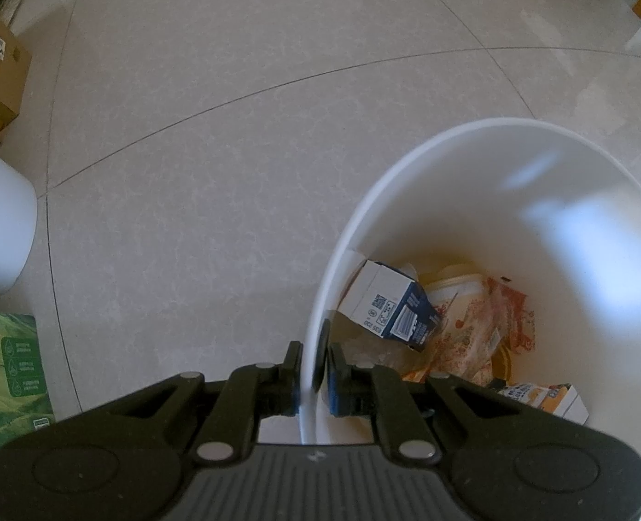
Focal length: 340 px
### What is the depth value of the point at [334, 47]?
About 0.433 m

### What is the depth value of the point at [154, 167]?
About 0.387 m

### What is the depth value of the point at [276, 211]?
About 0.378 m

### What is the depth value of the point at [272, 187]?
About 0.384 m

### What is the depth value of the point at [83, 120]?
About 0.403 m

### What is the depth value of the point at [51, 363]?
About 0.332 m

### What distance separates the point at [355, 134] from the camera?
About 0.401 m

